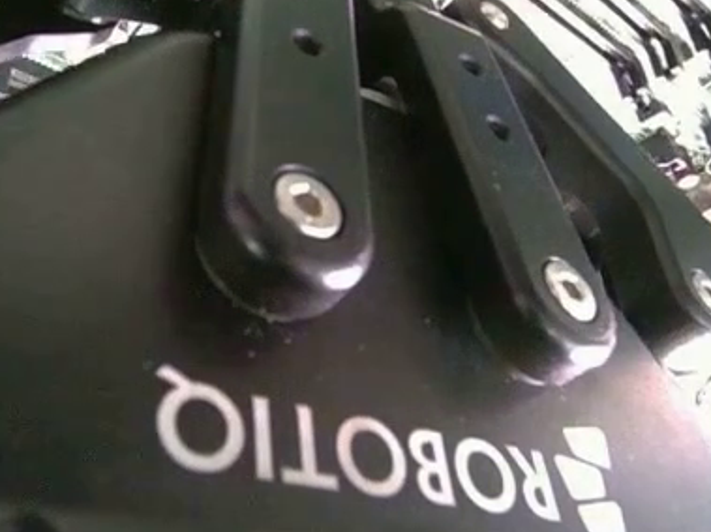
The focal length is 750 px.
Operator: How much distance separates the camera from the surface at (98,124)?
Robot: 7.5 cm
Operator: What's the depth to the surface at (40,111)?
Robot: 7.2 cm
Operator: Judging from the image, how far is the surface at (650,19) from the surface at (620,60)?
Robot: 1.4 cm
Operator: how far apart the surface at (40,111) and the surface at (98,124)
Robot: 0.6 cm
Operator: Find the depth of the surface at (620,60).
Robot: 19.6 cm
